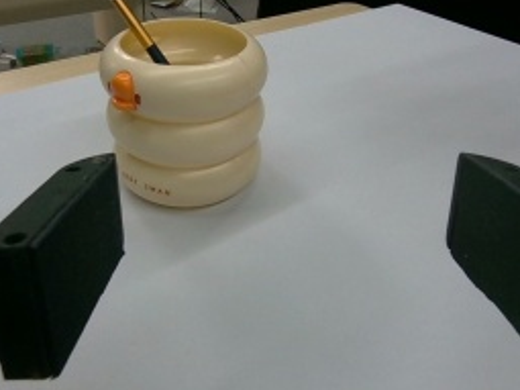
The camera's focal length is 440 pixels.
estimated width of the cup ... 97 millimetres
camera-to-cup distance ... 246 millimetres
